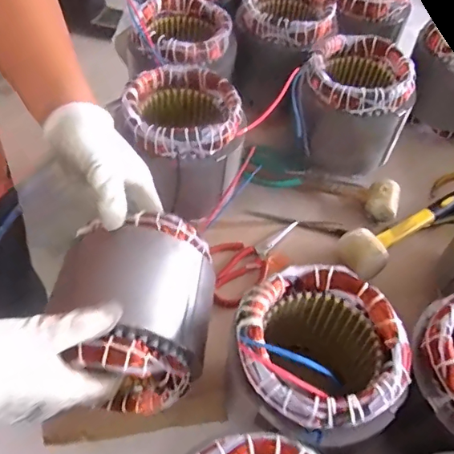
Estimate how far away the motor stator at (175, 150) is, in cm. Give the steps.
Edges: (187, 64), (187, 220)
True span ~ 20.1 cm
Span in pixels = 220 - 64 = 156 px
Focal length ~ 480 px
Distance from the camera = focal length * true span / span in pixels = 480 * 20.1 / 156 = 61.8 cm
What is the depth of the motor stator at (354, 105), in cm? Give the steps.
Edges: (354, 35), (354, 176)
True span ~ 20.1 cm
Span in pixels = 176 - 35 = 141 px
Distance from the camera = focal length * true span / span in pixels = 480 * 20.1 / 141 = 68.4 cm
